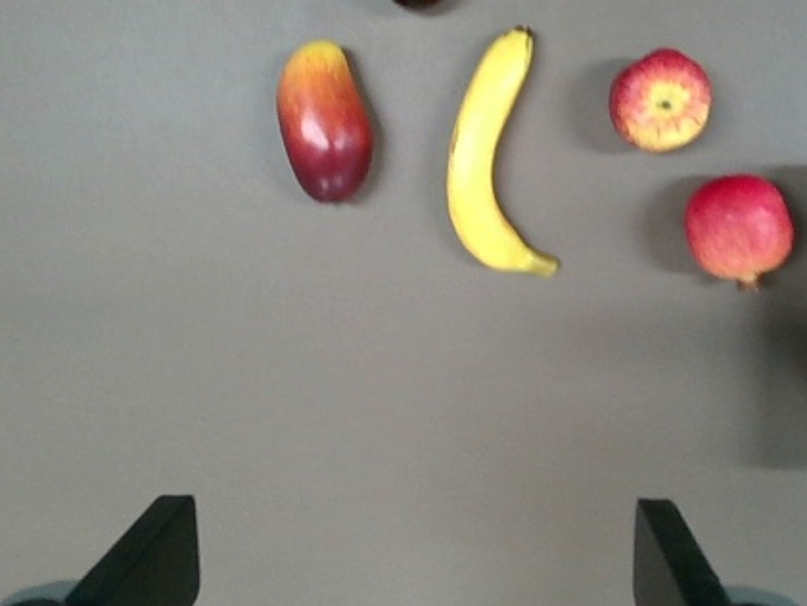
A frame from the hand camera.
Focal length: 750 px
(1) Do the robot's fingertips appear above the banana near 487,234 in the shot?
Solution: No
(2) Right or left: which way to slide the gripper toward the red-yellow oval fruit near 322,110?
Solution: left
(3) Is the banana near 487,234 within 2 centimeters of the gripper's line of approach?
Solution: No
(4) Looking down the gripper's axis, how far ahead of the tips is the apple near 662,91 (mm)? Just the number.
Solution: 368
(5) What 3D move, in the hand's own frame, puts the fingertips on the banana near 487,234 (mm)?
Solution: 29 right / 44 up / 412 forward
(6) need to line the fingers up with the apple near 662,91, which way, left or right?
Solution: right
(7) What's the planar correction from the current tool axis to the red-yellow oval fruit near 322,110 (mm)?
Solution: 93 left / 136 up
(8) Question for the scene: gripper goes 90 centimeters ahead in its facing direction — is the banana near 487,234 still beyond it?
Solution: No
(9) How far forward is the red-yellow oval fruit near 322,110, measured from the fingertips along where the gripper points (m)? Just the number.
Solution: 0.395
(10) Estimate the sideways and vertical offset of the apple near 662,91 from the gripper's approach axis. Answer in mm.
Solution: 149 right / 147 up
